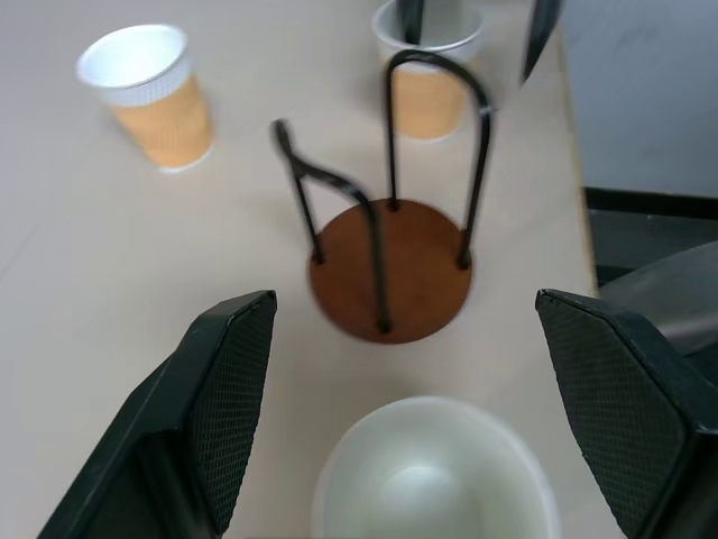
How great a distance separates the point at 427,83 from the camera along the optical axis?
296 millimetres

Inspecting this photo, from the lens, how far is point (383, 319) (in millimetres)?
252

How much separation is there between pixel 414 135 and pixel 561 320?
27.2 centimetres

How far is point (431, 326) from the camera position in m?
0.260

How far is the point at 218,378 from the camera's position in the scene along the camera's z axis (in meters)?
0.069

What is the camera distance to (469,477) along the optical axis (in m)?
0.195

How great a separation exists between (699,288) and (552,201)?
170 mm

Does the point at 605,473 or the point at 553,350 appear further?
the point at 553,350

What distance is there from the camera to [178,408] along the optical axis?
6.1cm

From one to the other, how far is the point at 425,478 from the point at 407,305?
0.097 meters

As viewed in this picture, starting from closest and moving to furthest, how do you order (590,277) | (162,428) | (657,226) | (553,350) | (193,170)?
(162,428) < (553,350) < (590,277) < (193,170) < (657,226)

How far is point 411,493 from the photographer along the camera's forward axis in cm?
21.1

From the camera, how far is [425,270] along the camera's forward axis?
278mm

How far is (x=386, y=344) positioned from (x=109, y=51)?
0.277 metres

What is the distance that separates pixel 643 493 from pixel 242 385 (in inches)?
2.63

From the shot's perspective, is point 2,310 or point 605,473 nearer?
point 605,473

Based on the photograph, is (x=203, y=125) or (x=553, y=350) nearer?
(x=553, y=350)

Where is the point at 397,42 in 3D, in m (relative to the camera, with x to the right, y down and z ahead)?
(0.025, -0.152, 0.293)

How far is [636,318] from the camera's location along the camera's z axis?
0.249 feet

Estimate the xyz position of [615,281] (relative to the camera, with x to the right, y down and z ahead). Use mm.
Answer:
(268, 11, 461)

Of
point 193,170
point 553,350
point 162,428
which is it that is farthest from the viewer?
point 193,170

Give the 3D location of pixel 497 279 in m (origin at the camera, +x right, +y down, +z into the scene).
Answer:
(0.086, 0.005, 0.278)

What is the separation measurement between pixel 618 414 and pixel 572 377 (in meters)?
0.016
